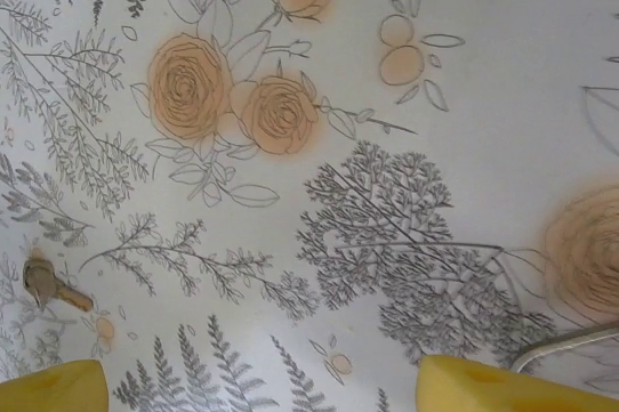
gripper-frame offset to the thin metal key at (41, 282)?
Left 12.0 cm, down 7.0 cm, forward 13.7 cm
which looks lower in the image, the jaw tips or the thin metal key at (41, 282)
The jaw tips
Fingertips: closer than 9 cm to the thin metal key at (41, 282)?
Nope
